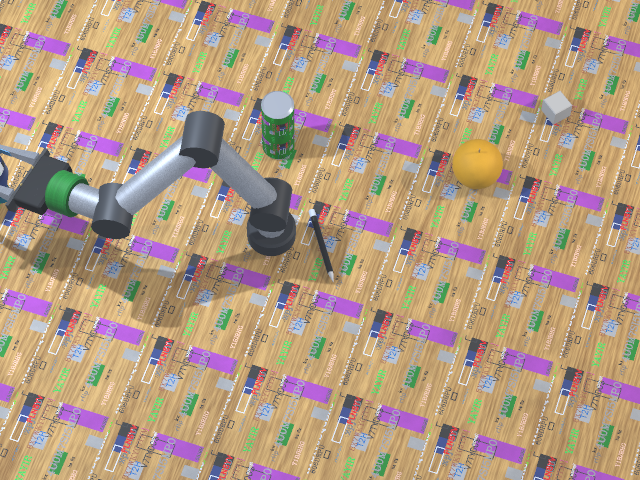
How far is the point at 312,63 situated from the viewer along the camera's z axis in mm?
3630

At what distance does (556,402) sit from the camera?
10.929ft

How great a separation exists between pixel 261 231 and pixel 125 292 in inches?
9.34

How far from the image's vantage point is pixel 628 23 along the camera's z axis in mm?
3674

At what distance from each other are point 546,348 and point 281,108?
56.7 centimetres

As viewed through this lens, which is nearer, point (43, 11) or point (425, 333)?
point (425, 333)

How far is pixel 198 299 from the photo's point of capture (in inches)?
134.35

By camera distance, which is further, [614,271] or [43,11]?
[43,11]

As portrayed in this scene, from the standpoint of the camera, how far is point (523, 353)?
132.72 inches

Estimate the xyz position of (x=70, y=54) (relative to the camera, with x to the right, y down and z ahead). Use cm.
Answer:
(-42.2, -31.4, 363.5)

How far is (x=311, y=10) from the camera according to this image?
3.682 metres

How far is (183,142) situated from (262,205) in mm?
197

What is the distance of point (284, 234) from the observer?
3.431 metres

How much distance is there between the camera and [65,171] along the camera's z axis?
3306 millimetres

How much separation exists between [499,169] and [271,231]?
1.276 ft

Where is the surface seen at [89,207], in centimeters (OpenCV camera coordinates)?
(-35.0, -4.9, 326.4)

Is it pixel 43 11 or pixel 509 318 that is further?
pixel 43 11

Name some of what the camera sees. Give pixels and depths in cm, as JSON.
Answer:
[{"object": "pen", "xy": [321, 243], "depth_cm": 345.1}]
